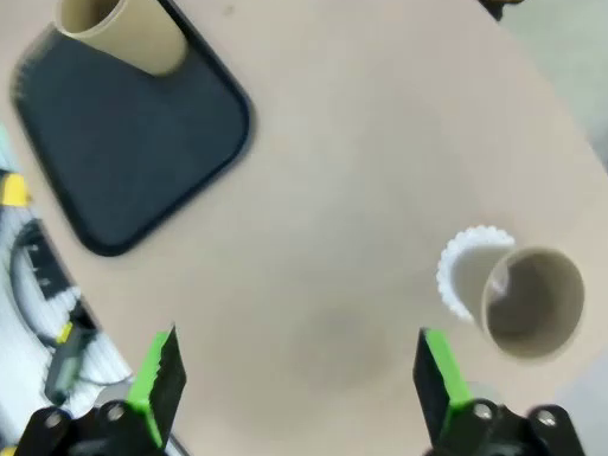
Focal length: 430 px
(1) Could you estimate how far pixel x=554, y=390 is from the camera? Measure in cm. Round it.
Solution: 42 cm
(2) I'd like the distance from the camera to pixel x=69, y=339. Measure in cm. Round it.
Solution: 60 cm
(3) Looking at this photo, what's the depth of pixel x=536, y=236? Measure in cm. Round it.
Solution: 42 cm
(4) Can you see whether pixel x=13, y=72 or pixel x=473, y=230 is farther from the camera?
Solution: Pixel x=13, y=72
